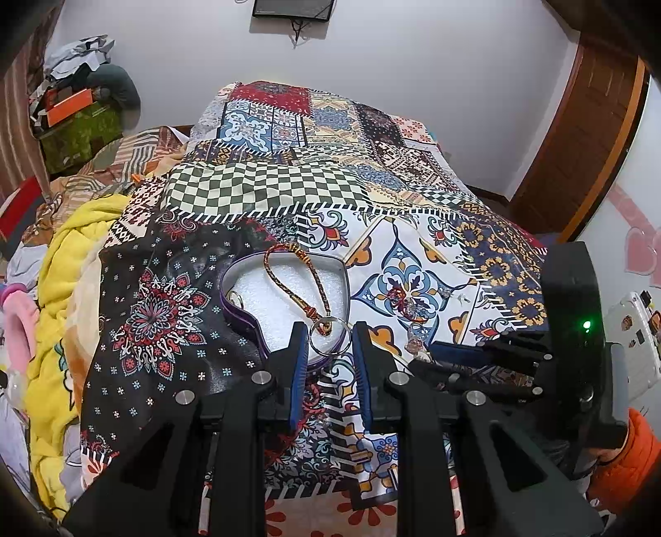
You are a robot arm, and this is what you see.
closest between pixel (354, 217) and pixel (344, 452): pixel (344, 452)
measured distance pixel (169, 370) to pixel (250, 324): 73 mm
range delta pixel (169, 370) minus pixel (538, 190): -1353 mm
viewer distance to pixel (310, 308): 177 mm
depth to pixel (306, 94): 669 mm
